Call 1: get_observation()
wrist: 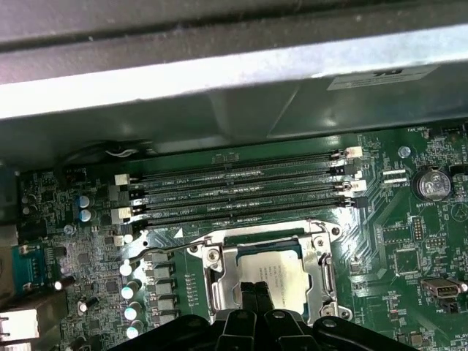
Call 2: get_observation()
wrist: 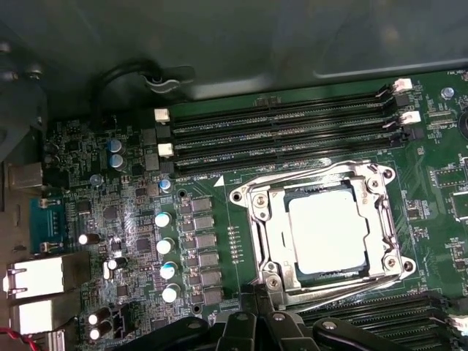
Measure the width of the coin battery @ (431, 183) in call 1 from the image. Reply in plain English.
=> Side to side, the width of the coin battery @ (431, 183) in call 1 is about 2.4 cm.
